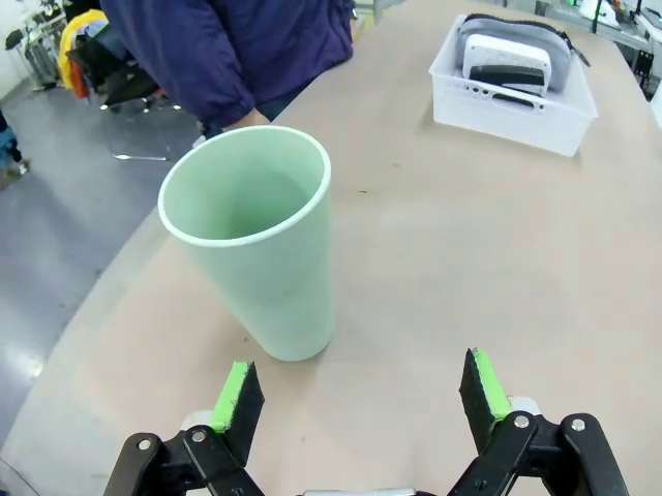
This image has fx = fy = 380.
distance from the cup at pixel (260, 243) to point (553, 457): 5.2 in
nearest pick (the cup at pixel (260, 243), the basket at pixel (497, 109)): The cup
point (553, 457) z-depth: 3.4 in
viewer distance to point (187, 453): 3.6 in
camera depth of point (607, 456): 2.8 in
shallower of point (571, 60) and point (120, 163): Point (571, 60)
